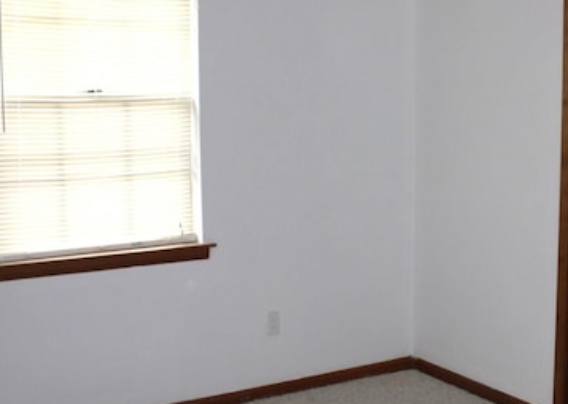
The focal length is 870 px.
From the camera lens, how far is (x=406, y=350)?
184 inches

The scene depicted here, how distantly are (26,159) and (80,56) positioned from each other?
489 millimetres

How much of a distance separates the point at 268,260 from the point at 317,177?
47 centimetres

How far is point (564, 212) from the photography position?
369 cm

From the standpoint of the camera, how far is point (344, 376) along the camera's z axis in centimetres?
446

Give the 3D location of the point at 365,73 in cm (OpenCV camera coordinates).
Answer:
(41, -64, 436)

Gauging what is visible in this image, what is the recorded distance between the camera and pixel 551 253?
3790mm

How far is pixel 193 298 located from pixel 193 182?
533mm

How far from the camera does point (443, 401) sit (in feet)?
13.6

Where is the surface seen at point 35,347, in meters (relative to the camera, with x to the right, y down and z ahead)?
(-1.03, 0.61, 3.72)

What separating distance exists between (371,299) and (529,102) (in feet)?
4.40

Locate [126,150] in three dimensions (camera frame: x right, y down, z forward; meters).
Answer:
(-0.69, -0.23, 3.88)

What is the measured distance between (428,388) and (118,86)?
2087 millimetres

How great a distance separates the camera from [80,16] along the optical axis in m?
3.72

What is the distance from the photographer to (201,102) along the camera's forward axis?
3945 mm

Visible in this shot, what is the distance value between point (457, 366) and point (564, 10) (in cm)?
183

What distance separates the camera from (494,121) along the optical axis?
13.2 feet

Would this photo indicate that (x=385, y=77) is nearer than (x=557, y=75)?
No

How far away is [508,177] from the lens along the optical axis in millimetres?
3982

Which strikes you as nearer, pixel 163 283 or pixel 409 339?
pixel 163 283
